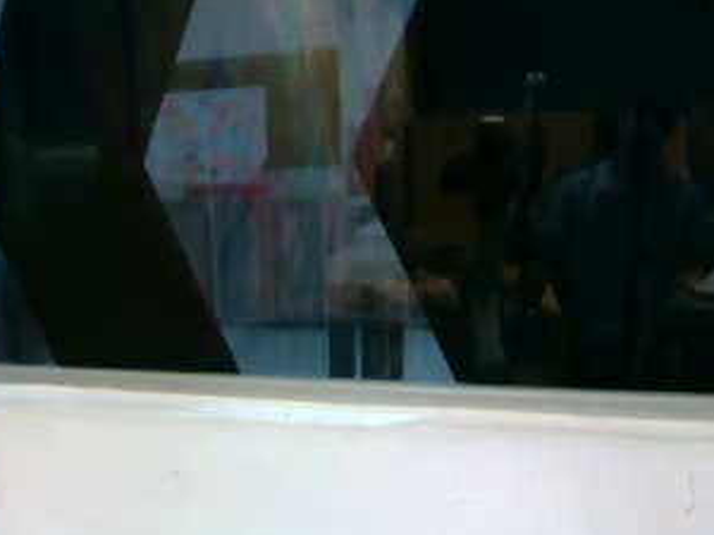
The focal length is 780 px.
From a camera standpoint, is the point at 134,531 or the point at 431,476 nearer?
the point at 431,476

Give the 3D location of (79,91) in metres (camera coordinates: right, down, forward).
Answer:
(-0.278, -0.176, 0.760)

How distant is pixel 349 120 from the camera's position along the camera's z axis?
722 millimetres

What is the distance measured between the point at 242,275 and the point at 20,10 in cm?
34.8

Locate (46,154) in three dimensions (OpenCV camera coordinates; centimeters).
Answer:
(-32.1, -11.8, 77.6)

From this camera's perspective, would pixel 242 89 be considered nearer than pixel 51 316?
Yes

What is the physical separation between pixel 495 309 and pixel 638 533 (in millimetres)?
225

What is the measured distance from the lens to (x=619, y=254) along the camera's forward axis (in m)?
0.700

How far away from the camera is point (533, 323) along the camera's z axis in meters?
0.719

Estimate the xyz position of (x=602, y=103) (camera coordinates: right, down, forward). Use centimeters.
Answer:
(19.8, -13.3, 68.5)

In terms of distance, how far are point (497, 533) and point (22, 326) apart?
1.753 ft

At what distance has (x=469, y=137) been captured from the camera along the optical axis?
706 mm

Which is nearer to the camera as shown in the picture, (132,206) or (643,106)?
(643,106)

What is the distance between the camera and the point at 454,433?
2.286 ft

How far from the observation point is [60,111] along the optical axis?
2.515 feet

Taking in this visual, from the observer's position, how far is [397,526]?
0.718m

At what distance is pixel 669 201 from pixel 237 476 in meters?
0.453

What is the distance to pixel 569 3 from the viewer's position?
679 mm

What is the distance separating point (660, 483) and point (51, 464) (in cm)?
58.2

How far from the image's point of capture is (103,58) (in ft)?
2.463

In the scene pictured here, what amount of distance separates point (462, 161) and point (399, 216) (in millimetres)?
72
